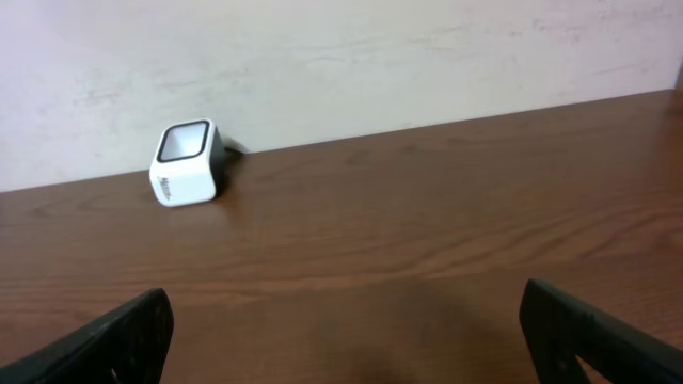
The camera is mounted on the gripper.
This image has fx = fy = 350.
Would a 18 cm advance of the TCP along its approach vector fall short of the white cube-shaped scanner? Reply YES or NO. YES
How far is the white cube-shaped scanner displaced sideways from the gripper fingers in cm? left: 20.7
